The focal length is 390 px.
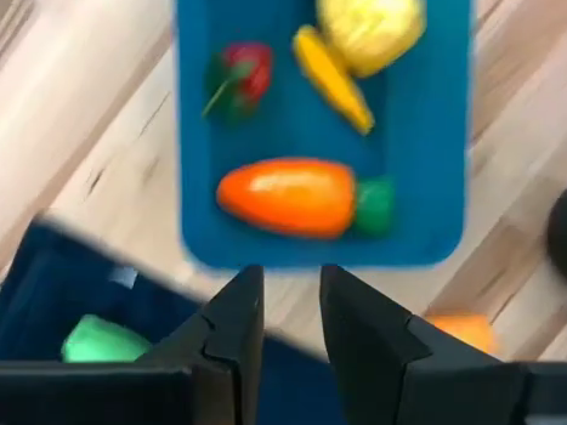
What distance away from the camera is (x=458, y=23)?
6.96 inches

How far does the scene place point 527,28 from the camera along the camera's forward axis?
9.63 inches

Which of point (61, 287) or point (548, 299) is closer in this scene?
point (61, 287)

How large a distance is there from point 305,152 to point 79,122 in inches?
5.05

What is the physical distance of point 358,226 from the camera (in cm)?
20.8

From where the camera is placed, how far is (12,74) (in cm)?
20.5

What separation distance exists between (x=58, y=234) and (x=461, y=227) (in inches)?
8.27

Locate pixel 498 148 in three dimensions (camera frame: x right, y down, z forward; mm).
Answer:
(133, -40, 252)

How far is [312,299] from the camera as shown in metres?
0.25

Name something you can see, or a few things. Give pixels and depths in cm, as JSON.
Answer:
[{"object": "small red fruit", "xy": [241, 77], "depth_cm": 19.3}, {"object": "yellow lemon", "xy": [369, 23], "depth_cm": 18.4}, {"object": "orange carrot", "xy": [289, 197], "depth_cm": 19.9}]

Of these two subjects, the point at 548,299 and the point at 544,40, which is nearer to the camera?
the point at 544,40

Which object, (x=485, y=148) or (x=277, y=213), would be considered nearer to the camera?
(x=277, y=213)

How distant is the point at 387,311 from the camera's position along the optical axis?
77 millimetres

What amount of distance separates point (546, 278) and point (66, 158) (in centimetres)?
31.0

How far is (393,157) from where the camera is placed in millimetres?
228

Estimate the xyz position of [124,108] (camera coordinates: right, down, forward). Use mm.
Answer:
(-89, -58, 215)

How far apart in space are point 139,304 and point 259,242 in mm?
78

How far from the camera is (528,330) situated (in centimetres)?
27.1
